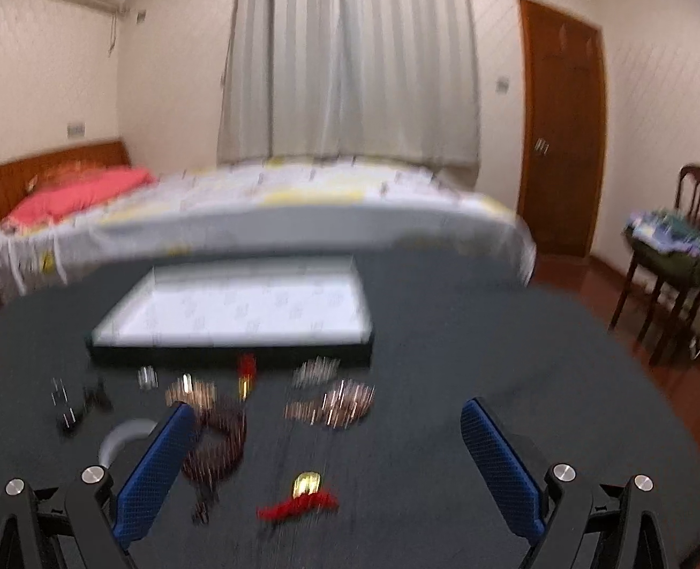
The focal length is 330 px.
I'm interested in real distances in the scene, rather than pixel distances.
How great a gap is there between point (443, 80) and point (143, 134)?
209.0 cm

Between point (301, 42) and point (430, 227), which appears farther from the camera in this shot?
point (301, 42)

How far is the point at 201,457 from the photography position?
206 millimetres

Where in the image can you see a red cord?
(306, 501)

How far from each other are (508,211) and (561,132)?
2.547 feet

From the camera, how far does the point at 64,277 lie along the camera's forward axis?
73.2 cm

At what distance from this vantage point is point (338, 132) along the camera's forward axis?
6.201ft

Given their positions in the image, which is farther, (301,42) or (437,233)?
(301,42)

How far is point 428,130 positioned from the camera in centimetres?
184.8

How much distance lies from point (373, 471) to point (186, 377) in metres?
0.20

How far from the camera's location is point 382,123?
1.83 meters

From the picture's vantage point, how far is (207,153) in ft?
6.53

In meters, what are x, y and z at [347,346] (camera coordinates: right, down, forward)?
(-0.002, 0.057, 0.302)

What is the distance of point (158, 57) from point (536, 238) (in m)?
3.09

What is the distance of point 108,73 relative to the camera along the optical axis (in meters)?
1.56

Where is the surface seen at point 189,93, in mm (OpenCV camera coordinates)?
(-1076, -1360, 1804)

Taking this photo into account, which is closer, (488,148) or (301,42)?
(301,42)

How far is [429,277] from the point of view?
20.85 inches
